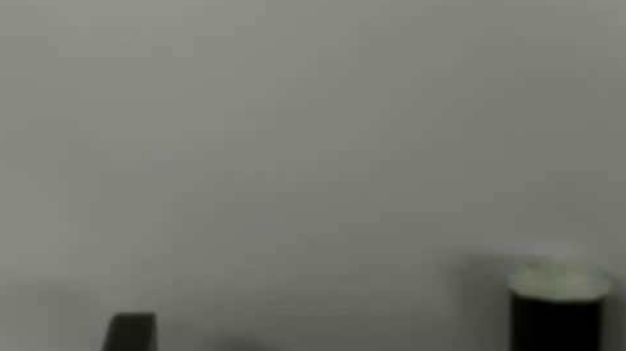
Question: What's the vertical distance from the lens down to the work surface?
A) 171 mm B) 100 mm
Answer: A) 171 mm

